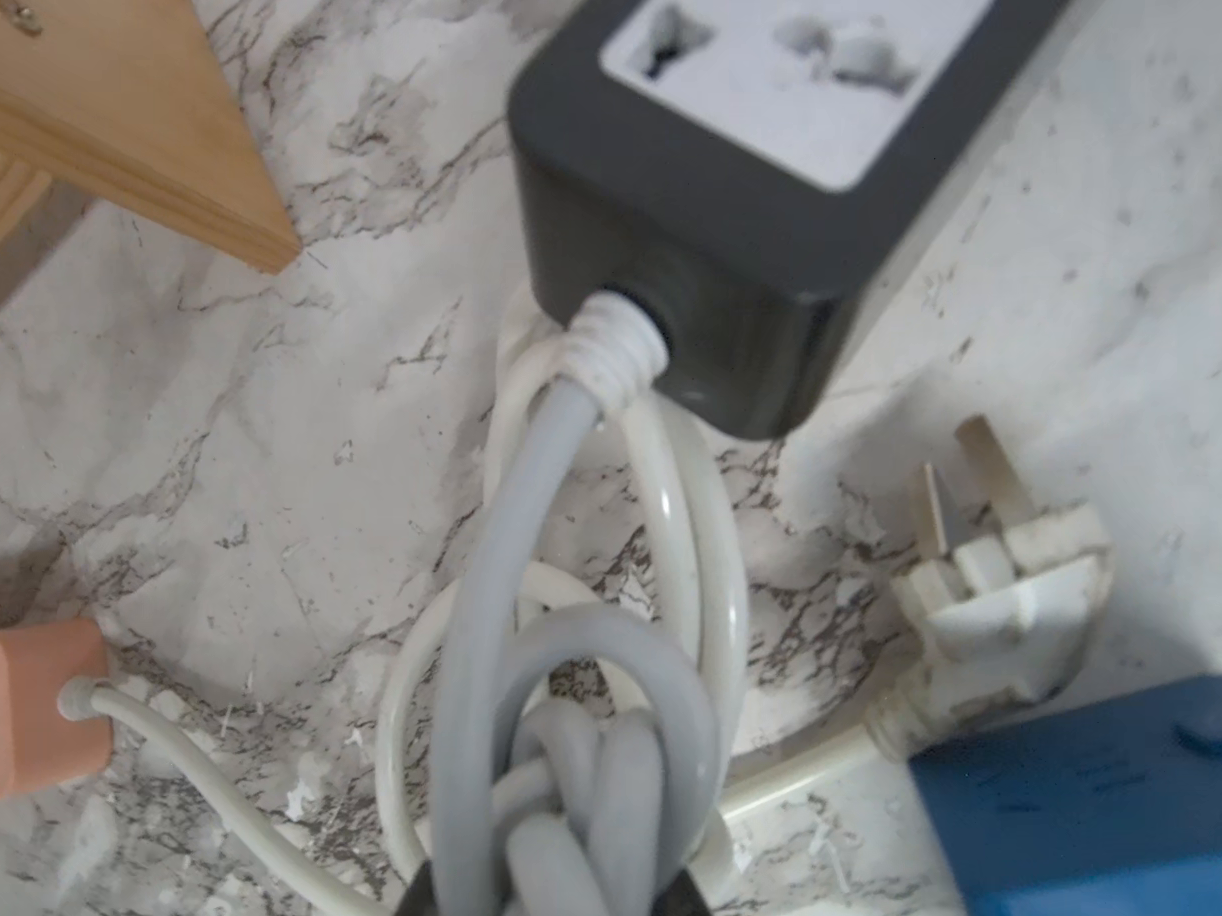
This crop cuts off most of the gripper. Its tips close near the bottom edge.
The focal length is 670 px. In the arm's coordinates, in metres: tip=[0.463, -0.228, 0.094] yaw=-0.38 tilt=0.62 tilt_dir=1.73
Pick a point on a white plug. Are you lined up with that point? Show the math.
White plug: pixel (1000, 597)
Spot straight below the gripper: (546, 892)
Offset right in the picture ~ 0.068 m
Offset up in the picture ~ 0.038 m
Picture right, in the arm's axes = (cos(yaw), sin(yaw)) = (cos(-0.38), sin(-0.38)) = (0.929, -0.371)
Picture up, in the arm's axes = (-sin(yaw), cos(yaw)) = (0.371, 0.929)
Move = offset right * picture right + offset up * picture up = 0.068 * (0.929, -0.371) + 0.038 * (0.371, 0.929) = (0.077, 0.010) m
New position = tip + move = (0.463, -0.228) + (0.077, 0.010) = (0.540, -0.218) m
Length of the move = sqrt(0.077**2 + 0.010**2) = 0.078 m
Lined up (within 0.02 m)? 0.078 >= 0.02, so no
